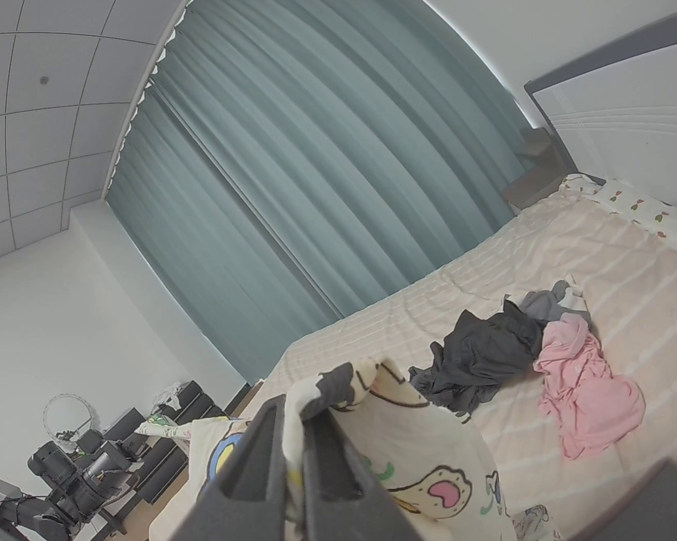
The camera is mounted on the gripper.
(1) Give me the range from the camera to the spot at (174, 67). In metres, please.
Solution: about 1.52 meters
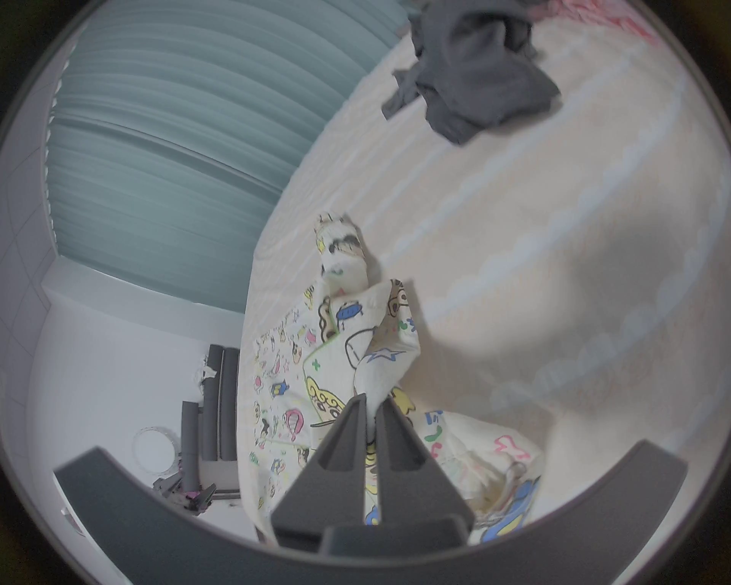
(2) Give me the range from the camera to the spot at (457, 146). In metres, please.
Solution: about 0.17 meters
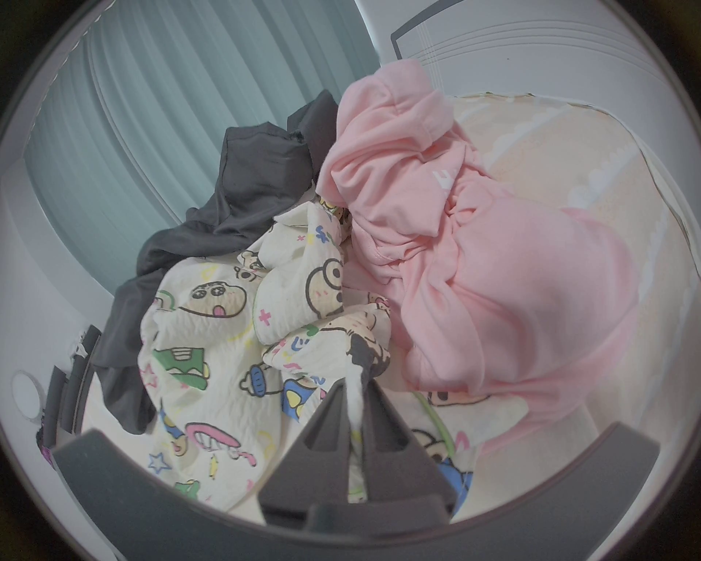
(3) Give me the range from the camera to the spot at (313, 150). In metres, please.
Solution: about 0.12 meters
